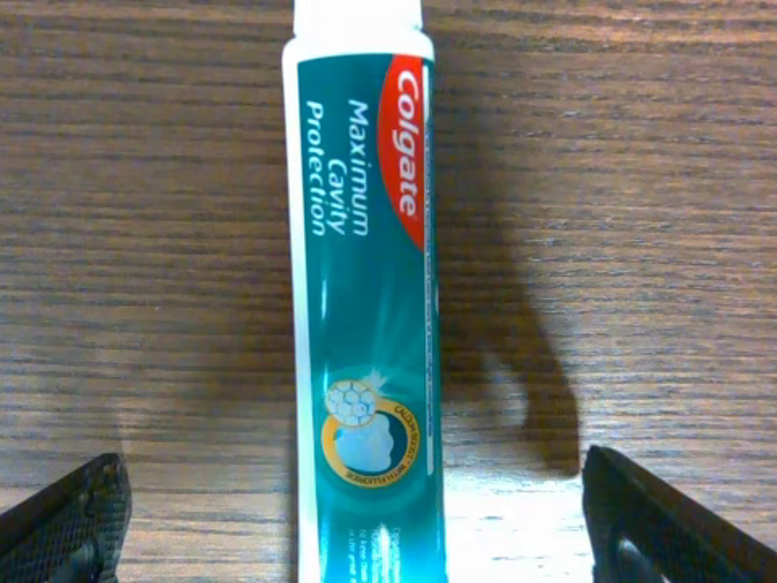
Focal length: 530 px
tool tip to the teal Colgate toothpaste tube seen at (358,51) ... 3 in
